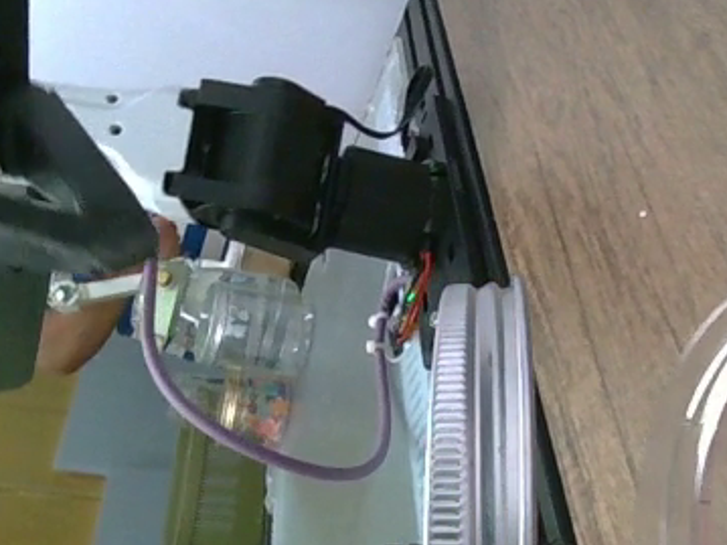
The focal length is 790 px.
Tell me the distance from the viewpoint to pixel [535, 57].
A. 2 inches B. 7 inches C. 3 inches D. 16 inches
D
Between pixel [428, 361] and pixel [221, 464], which is at greater depth?
A. pixel [221, 464] B. pixel [428, 361]
A
Let me check the distance from pixel [19, 39] to pixel [292, 434].
A. 27 inches B. 15 inches
A
Please tell me the depth of pixel [19, 39] as seen from the camera.
A. 3 inches B. 12 inches C. 5 inches D. 8 inches
D
Say whether pixel [292, 434] sits closer to the lens than pixel [669, 448] does.
A. Yes B. No
B
Estimate the camera's range to pixel [624, 416].
A. 10 inches B. 18 inches C. 51 inches D. 30 inches
A
